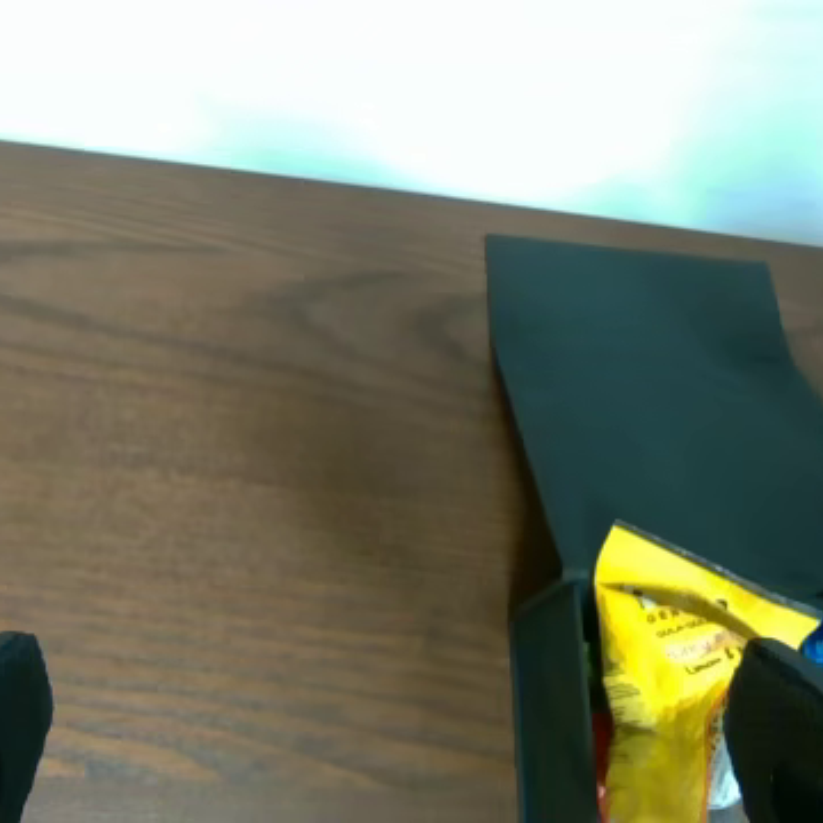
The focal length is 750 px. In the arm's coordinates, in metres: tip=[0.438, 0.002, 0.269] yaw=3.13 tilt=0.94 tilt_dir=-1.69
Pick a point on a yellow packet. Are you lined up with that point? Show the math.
Yellow packet: pixel (684, 613)
Going straight down, the gripper lands at: (284, 755)
Error right in the image ≈ 0.151 m
Error up in the image ≈ 0.051 m
Image right, in the arm's axes = (cos(yaw), sin(yaw)) = (cos(3.13), sin(3.13)) = (-1.000, 0.012)
Image up, in the arm's axes = (-sin(yaw), cos(yaw)) = (-0.012, -1.000)
Move = error right × image right + error up × image up = 0.151 × (-1.000, 0.012) + 0.051 × (-0.012, -1.000) = (-0.152, -0.049) m
Goal = tip + move = (0.438, 0.002) + (-0.152, -0.049) = (0.286, -0.047) m
Distance to move = √((-0.152)² + (-0.049)²) = 0.160 m
Lined up (within 0.02 m)? 0.160 ≥ 0.02, so no
